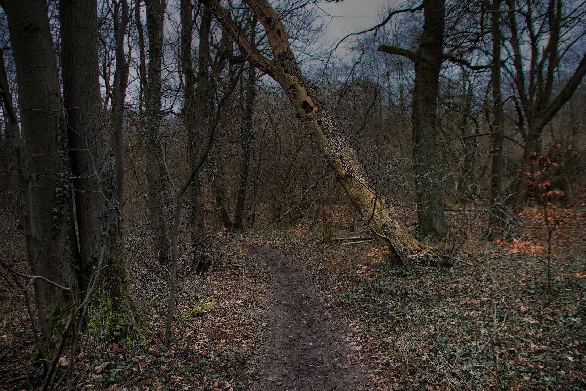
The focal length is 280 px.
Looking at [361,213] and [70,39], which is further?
[361,213]

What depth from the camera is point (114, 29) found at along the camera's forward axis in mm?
8227

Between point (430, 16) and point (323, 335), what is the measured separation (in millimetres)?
8647

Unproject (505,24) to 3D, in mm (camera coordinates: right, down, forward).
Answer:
(6639, -5319, 8750)

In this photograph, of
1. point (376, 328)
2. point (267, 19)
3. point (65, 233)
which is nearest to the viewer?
point (65, 233)

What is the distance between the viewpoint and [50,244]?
3004 millimetres

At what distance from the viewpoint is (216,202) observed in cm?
1177

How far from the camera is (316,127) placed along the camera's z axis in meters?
7.65

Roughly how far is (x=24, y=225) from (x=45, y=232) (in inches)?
30.1

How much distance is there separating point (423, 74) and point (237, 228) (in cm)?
1113

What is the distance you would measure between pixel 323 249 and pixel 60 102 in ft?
28.4

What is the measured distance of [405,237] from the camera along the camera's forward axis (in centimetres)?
682

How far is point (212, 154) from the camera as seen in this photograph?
10227 millimetres

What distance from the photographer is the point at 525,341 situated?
338 centimetres

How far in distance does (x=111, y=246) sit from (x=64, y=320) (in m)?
0.85

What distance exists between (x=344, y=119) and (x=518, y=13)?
629 cm

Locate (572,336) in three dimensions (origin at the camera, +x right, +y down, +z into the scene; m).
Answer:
(3.26, 1.64, 3.27)

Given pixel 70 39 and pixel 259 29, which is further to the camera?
pixel 259 29

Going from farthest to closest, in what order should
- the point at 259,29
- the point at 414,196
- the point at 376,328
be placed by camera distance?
the point at 259,29 → the point at 414,196 → the point at 376,328

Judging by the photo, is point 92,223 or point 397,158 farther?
point 397,158

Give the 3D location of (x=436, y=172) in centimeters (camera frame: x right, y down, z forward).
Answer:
(396, -64, 777)

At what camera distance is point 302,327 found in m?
5.15

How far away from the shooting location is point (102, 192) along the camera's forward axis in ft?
10.8
